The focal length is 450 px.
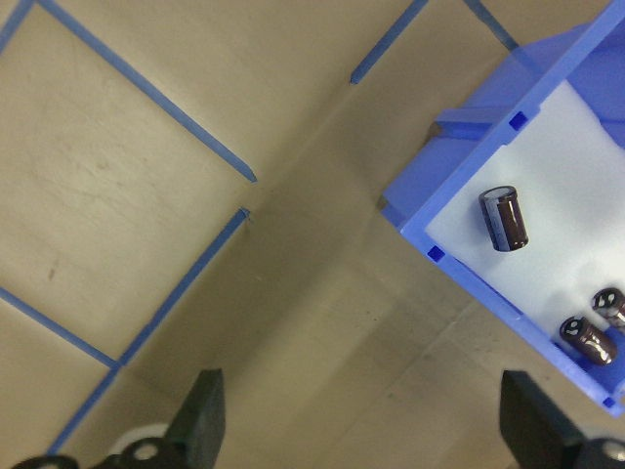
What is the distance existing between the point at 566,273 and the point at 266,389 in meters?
0.332

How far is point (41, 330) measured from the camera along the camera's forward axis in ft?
1.456

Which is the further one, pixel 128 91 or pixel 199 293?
pixel 199 293

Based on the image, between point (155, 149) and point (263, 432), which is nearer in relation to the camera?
point (155, 149)

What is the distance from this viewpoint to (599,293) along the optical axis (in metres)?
0.465

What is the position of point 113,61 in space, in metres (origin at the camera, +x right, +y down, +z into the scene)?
(-0.174, -0.149, 0.388)

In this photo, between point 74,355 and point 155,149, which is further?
point 74,355

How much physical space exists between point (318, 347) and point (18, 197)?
0.319m

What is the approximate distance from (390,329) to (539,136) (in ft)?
0.778

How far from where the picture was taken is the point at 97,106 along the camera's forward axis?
1.299 feet

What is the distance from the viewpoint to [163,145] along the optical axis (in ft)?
1.340

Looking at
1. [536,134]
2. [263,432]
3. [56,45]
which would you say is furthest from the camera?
[263,432]

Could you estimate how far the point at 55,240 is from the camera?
0.423 meters

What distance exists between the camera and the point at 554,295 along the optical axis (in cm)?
46.0

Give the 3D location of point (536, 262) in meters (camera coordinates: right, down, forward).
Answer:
(0.220, 0.027, 0.452)

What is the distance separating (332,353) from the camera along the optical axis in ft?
1.556

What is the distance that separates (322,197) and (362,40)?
0.144 m

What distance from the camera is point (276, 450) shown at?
1.636 ft

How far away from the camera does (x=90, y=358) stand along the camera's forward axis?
1.491 feet

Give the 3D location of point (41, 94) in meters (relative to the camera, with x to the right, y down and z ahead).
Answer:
(-0.238, -0.122, 0.390)

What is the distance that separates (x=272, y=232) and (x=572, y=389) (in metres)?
0.380

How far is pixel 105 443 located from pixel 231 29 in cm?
43.5

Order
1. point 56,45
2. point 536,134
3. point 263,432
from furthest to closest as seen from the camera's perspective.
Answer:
point 263,432 > point 536,134 > point 56,45
